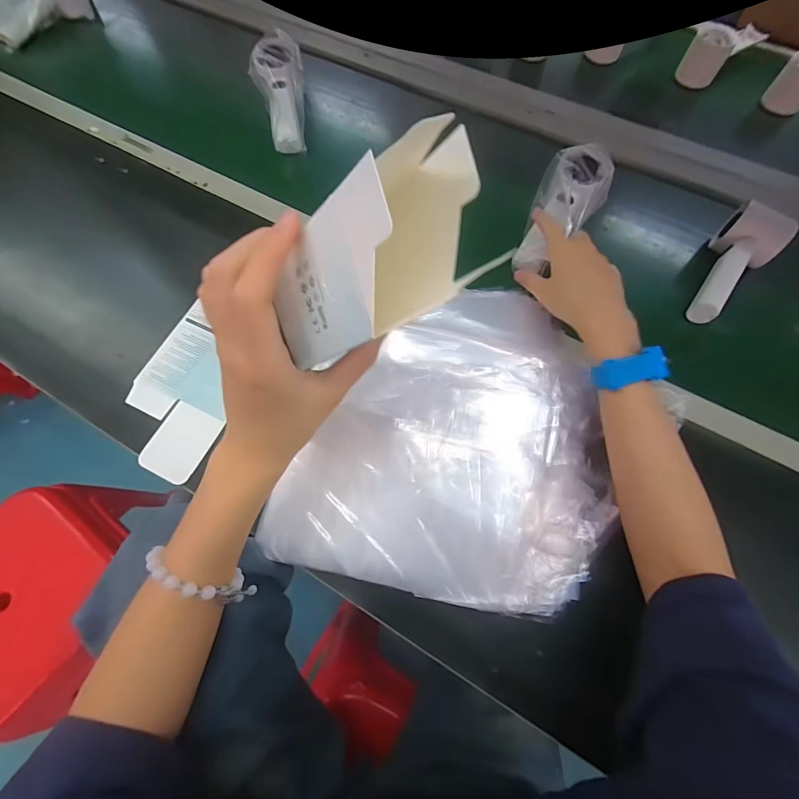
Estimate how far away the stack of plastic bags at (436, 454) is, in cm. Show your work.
Endpoints: (260, 518), (616, 516)
Physical size: about 34.1 cm
Apparent size = sqrt((616 - 260)^2 + (518 - 516)^2) = 356 px
Focal length: about 370 px
Distance from the camera = focal length * physical size / apparent size = 370 * 34.1 / 356 = 35.4 cm
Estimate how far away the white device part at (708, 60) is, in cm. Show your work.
Endpoints: (723, 25), (688, 89)
Physical size: about 11.2 cm
Apparent size = sqrt((723 - 688)^2 + (89 - 25)^2) = 73 px
Distance from the camera = focal length * physical size / apparent size = 370 * 11.2 / 73 = 56.8 cm
